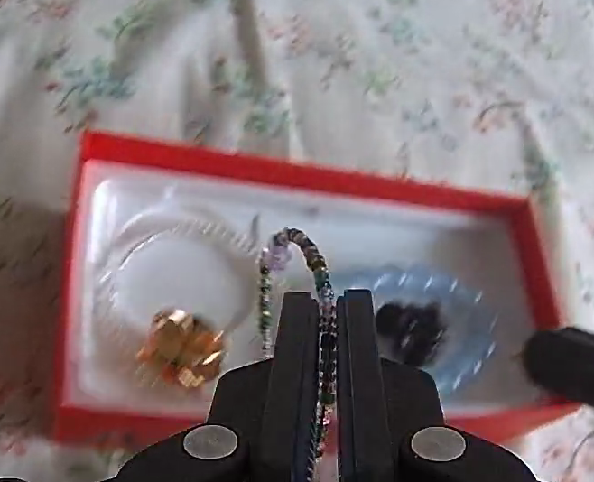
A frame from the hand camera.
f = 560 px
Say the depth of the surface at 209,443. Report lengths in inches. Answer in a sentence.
Its depth is about 3.3 inches.

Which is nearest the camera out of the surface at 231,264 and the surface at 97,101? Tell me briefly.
Should be the surface at 231,264.

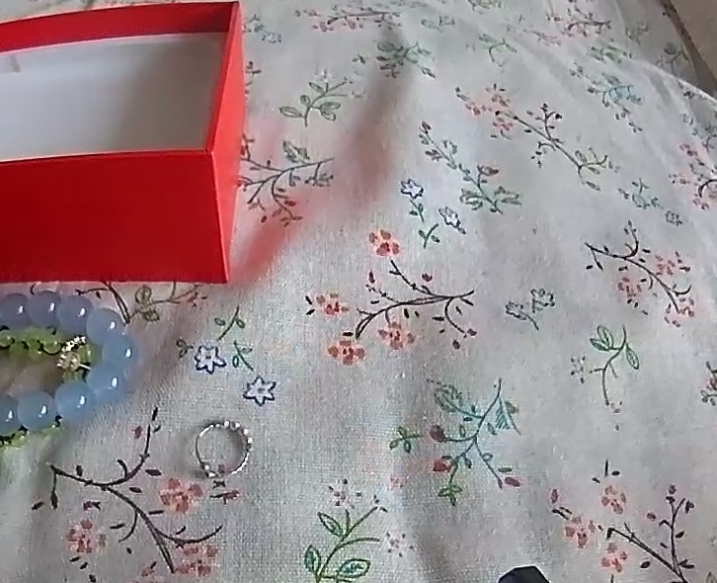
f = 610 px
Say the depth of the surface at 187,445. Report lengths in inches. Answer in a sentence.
Its depth is about 6.5 inches.

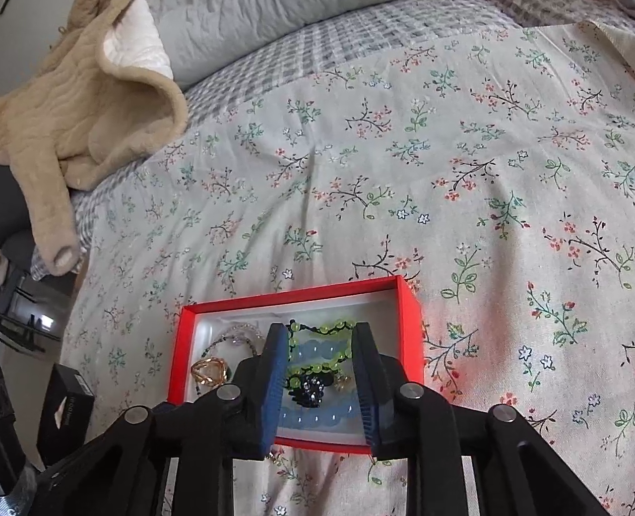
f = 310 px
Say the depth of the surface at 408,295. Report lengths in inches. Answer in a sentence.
Its depth is about 6.6 inches.

